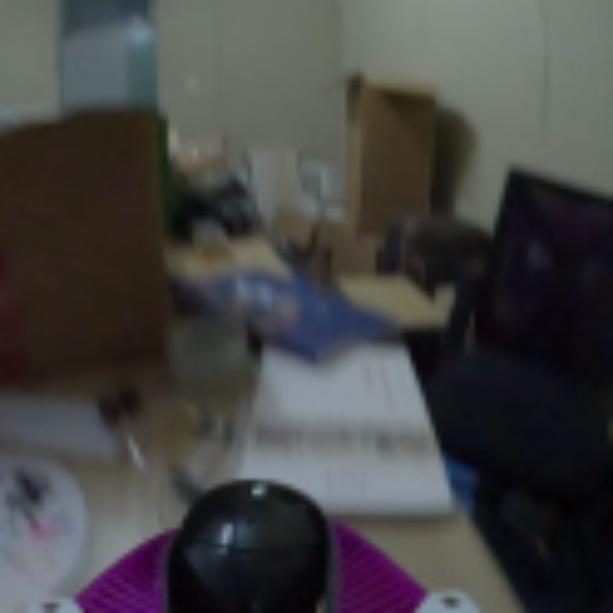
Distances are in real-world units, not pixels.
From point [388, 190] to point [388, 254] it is 0.4m.
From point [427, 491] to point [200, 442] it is 0.2m.
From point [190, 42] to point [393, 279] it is 2.9m.
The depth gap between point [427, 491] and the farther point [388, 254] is 1.6m.
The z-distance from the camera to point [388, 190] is 2.0m.
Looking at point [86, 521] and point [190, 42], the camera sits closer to point [86, 521].
